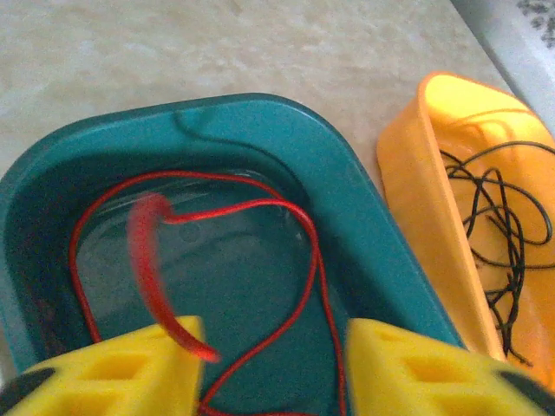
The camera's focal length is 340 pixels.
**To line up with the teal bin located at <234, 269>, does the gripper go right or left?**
Left

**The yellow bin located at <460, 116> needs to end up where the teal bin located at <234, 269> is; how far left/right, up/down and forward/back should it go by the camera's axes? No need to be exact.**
Left 194 millimeters, down 120 millimeters and back 109 millimeters

